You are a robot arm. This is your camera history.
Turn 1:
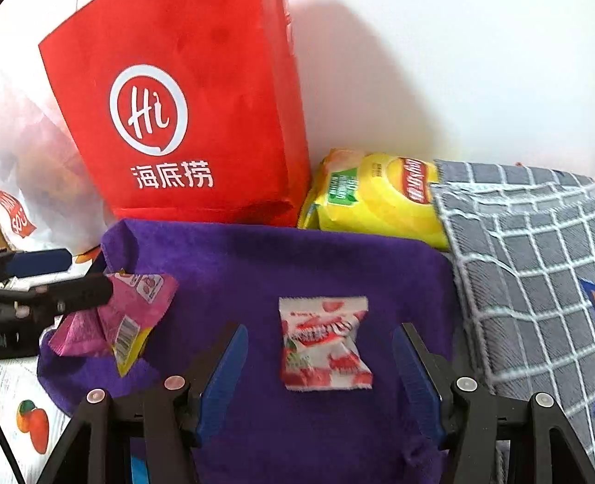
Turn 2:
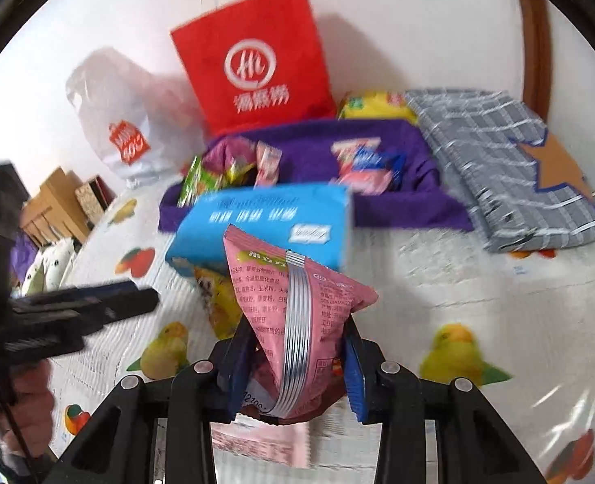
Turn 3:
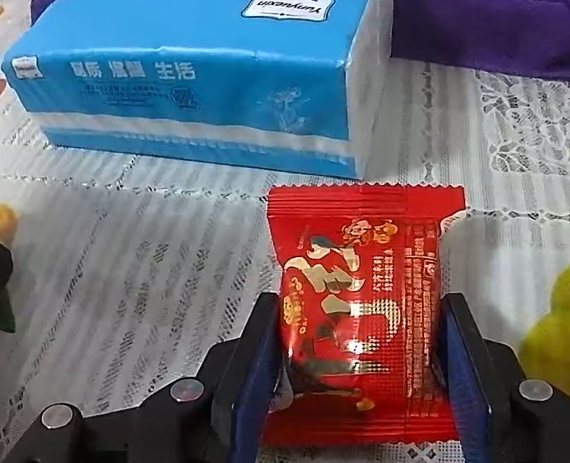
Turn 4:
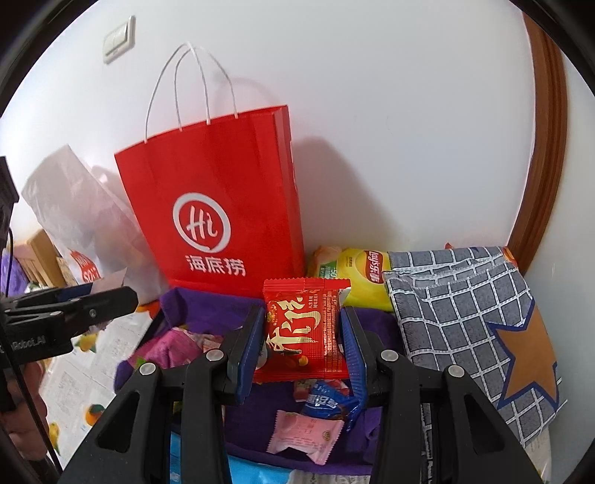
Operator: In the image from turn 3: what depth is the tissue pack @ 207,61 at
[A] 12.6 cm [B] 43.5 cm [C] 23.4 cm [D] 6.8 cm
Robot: A
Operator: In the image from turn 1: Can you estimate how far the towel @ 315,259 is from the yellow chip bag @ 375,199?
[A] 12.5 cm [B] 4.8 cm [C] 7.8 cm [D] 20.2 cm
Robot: C
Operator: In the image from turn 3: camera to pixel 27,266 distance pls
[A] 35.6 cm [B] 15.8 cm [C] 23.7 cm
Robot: B
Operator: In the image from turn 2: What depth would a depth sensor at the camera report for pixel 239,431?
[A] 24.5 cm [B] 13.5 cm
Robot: B
